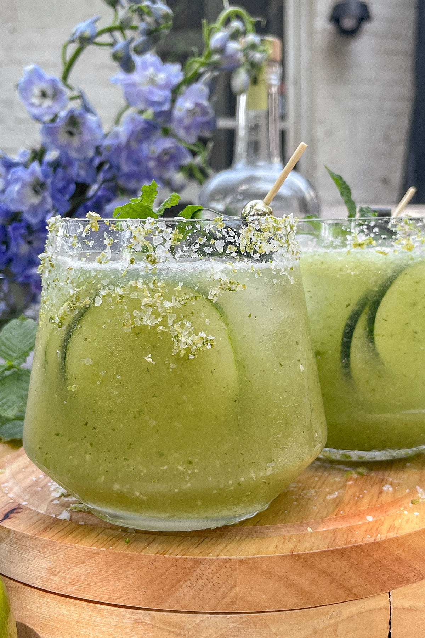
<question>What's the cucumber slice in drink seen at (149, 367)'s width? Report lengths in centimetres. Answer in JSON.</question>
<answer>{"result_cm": 4.8}</answer>
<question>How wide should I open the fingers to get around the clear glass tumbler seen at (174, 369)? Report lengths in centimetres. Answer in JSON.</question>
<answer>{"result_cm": 9.4}</answer>
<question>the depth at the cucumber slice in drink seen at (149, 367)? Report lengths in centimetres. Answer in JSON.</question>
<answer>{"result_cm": 31.8}</answer>
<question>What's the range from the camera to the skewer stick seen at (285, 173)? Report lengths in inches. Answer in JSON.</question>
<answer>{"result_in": 13.9}</answer>
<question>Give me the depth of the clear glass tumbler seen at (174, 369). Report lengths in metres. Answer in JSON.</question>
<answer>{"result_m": 0.318}</answer>
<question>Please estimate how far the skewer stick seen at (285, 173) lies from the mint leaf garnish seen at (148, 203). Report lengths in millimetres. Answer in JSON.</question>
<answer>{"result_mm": 52}</answer>
